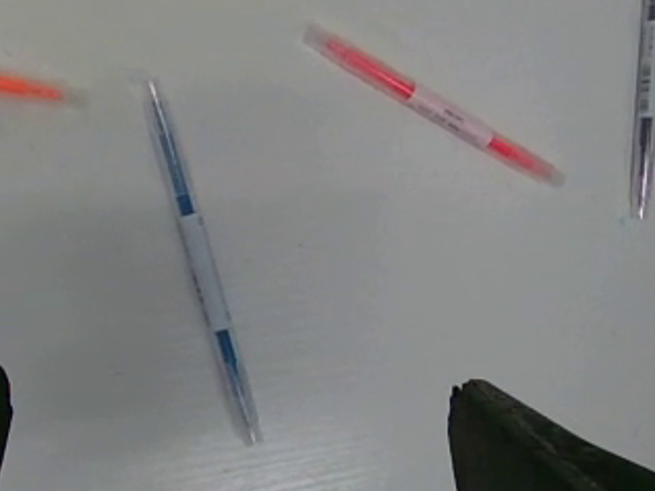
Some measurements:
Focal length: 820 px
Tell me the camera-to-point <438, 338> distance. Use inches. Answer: 15.2 inches
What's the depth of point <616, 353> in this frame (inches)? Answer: 17.6 inches
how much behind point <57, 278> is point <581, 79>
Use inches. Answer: 4.9 inches
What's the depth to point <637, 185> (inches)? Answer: 17.5 inches
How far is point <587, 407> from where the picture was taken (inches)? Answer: 17.3 inches
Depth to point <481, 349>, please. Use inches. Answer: 15.8 inches
